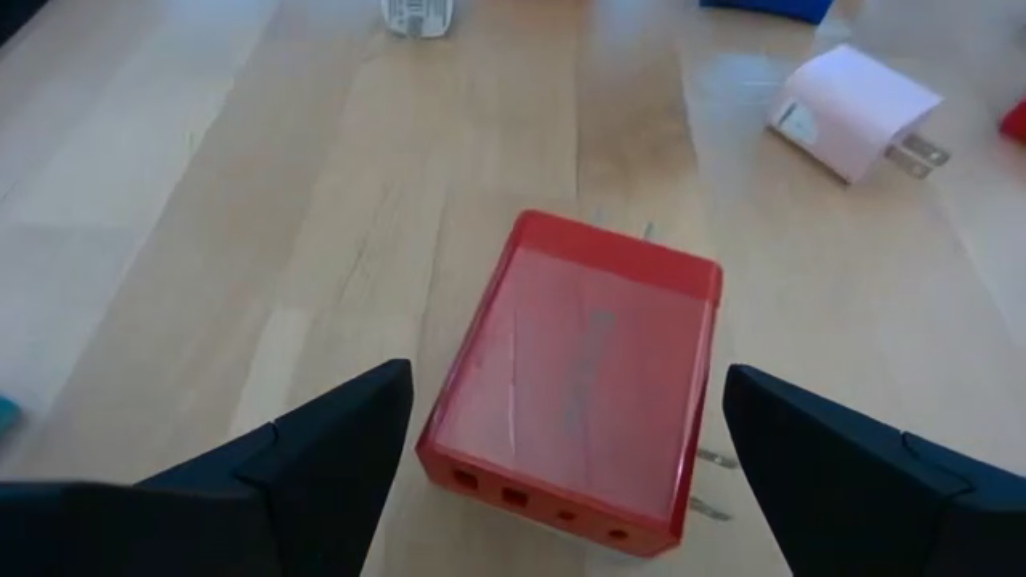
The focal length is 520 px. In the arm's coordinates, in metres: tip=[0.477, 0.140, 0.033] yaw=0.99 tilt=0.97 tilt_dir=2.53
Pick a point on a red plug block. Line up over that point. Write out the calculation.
Red plug block: at (579, 385)
Spot straight below the gripper: (565, 384)
Offset right in the image ~ 0.000 m
Offset up in the image ~ -0.009 m
Image right, in the arm's axes = (cos(yaw), sin(yaw)) = (cos(0.99), sin(0.99)) = (0.549, 0.836)
Image up, in the arm's axes = (-sin(yaw), cos(yaw)) = (-0.836, 0.549)
Move = offset right * image right + offset up * image up = 0.000 * (0.549, 0.836) + (-0.009) * (-0.836, 0.549) = (0.008, -0.005) m
New position = tip + move = (0.477, 0.140) + (0.008, -0.005) = (0.485, 0.135) m
Distance to move = sqrt(0.008**2 + (-0.005)**2) = 0.009 m
Lined up before the move (within 0.02 m)? 0.009 < 0.02, so yes
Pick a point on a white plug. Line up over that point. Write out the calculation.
White plug: at (848, 111)
Spot straight below the gripper: (565, 384)
Offset right in the image ~ 0.111 m
Offset up in the image ~ 0.115 m
Image right, in the arm's axes = (cos(yaw), sin(yaw)) = (cos(0.99), sin(0.99)) = (0.549, 0.836)
Image up, in the arm's axes = (-sin(yaw), cos(yaw)) = (-0.836, 0.549)
Move = offset right * image right + offset up * image up = 0.111 * (0.549, 0.836) + 0.115 * (-0.836, 0.549) = (-0.035, 0.156) m
New position = tip + move = (0.477, 0.140) + (-0.035, 0.156) = (0.442, 0.296) m
Distance to move = sqrt((-0.035)**2 + 0.156**2) = 0.160 m
Lined up before the move (within 0.02 m)? 0.160 >= 0.02, so no
